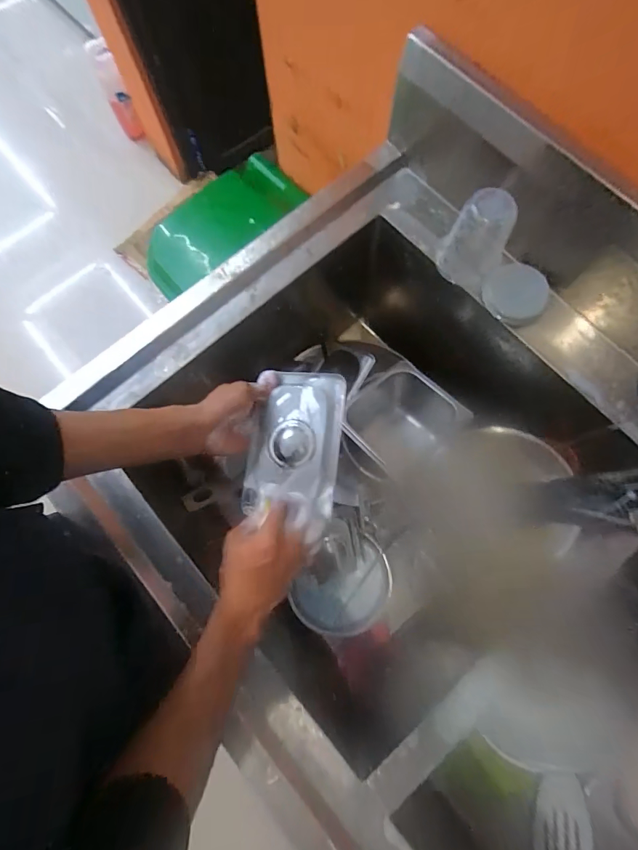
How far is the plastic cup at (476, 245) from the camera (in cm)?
53.9
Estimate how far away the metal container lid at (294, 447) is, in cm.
48.5
